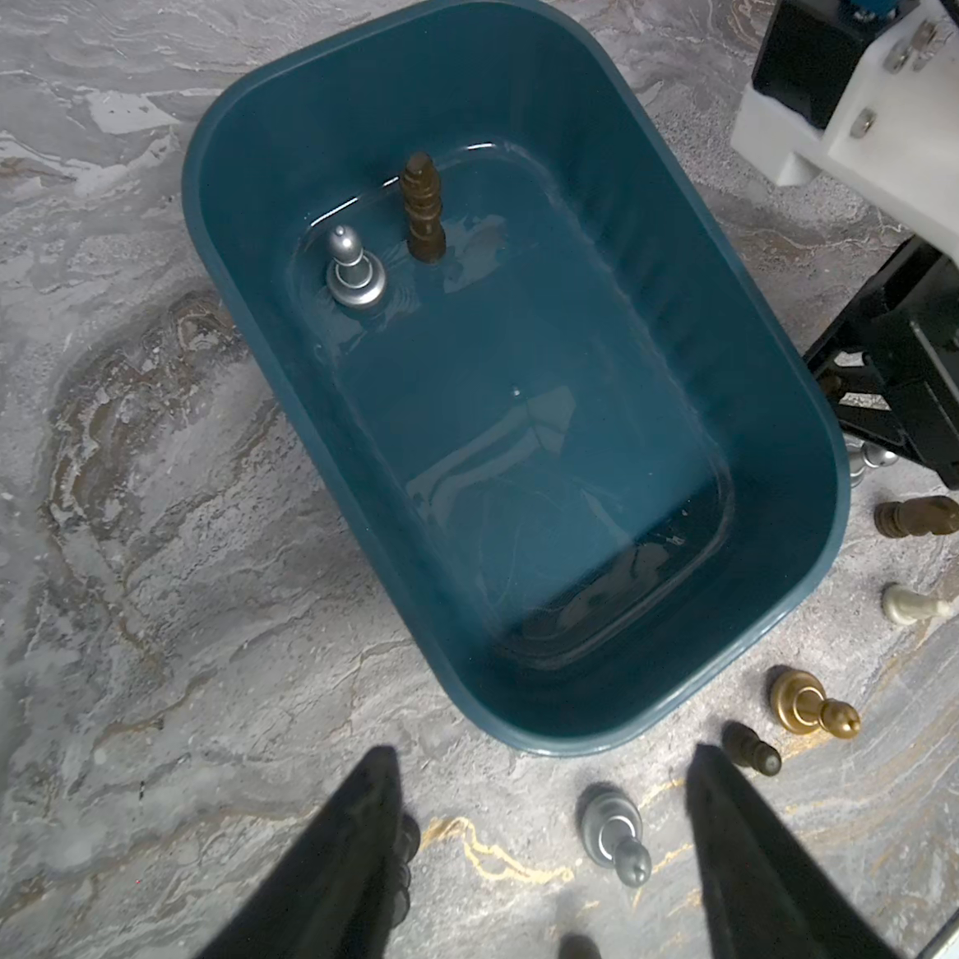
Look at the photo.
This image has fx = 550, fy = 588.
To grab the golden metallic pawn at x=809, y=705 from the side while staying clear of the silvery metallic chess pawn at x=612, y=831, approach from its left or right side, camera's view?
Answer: Right
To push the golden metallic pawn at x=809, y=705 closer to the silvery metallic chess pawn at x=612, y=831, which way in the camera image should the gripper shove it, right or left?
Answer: Left
